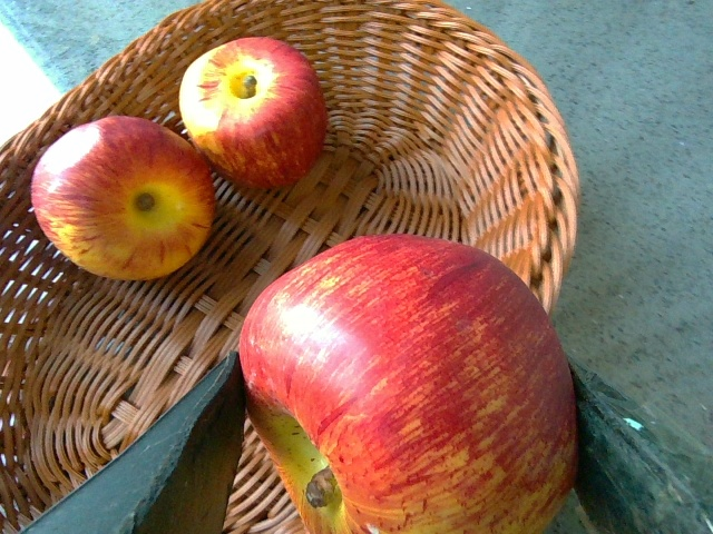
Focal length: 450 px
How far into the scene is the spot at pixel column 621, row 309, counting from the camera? 9 in
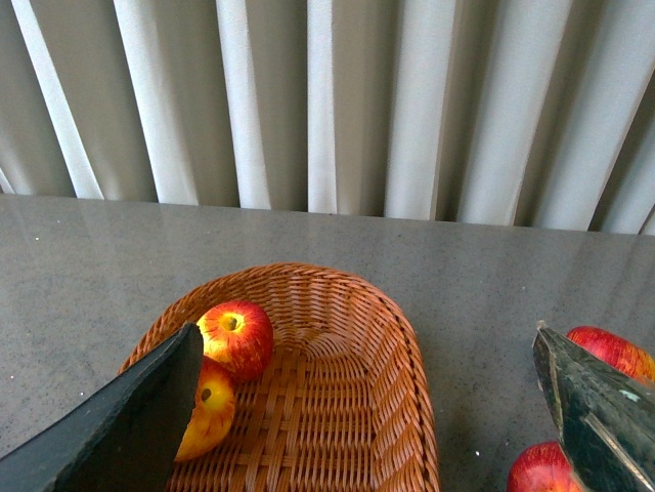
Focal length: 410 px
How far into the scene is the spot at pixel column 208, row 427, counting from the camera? 11 in
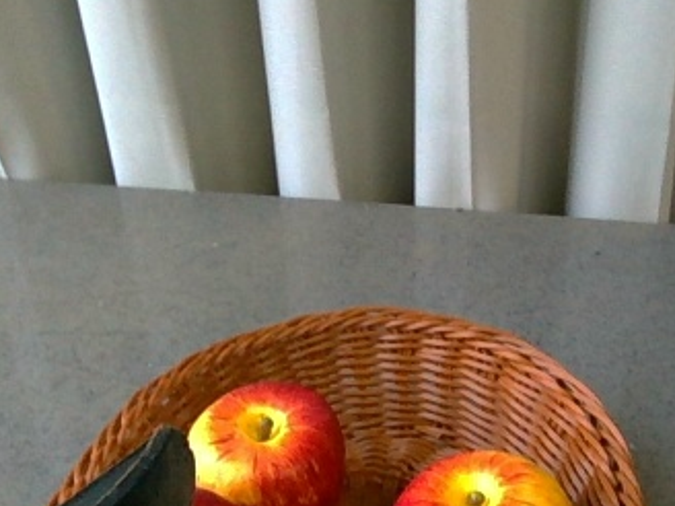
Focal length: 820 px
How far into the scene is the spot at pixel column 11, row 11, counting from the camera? 28 in
